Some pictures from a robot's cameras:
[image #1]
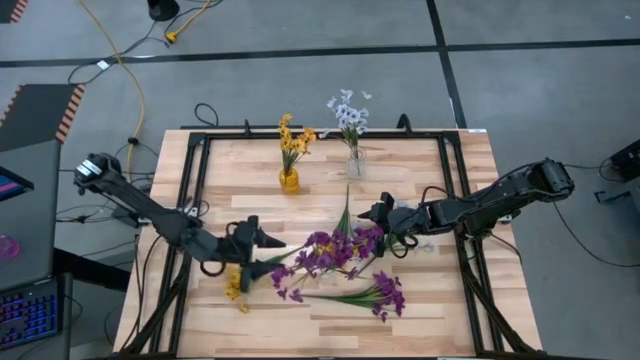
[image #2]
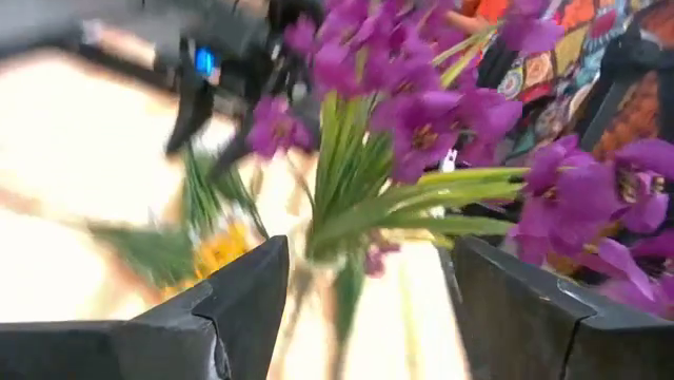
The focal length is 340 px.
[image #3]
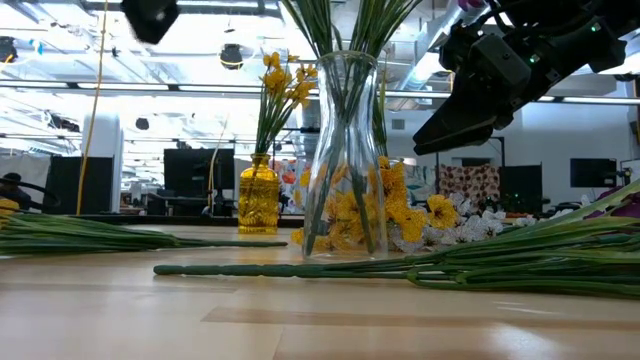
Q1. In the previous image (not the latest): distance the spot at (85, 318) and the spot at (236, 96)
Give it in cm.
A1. 24.0 cm

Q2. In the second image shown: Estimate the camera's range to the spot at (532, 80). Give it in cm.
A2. 313.2 cm

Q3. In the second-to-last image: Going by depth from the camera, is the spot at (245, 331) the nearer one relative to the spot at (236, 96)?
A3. Yes

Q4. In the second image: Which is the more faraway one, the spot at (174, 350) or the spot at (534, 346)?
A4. The spot at (534, 346)

